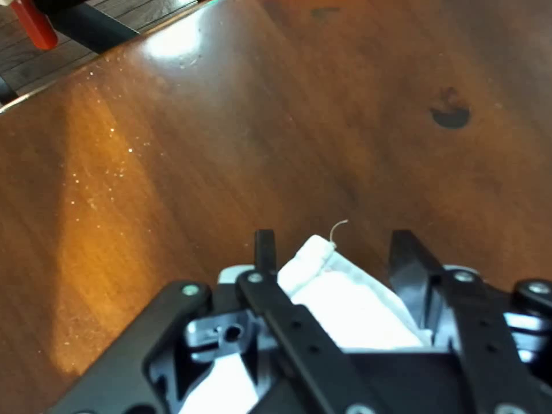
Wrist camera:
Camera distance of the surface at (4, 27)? 97.8 cm
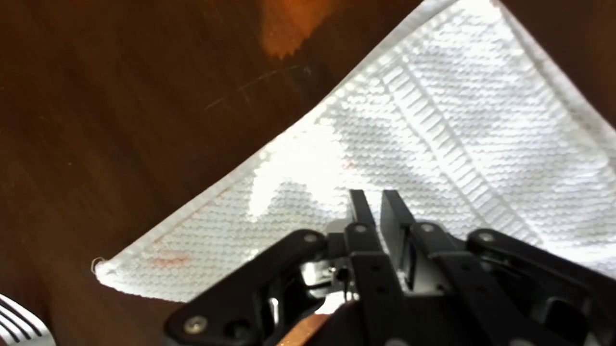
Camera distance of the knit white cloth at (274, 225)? 20.5 cm
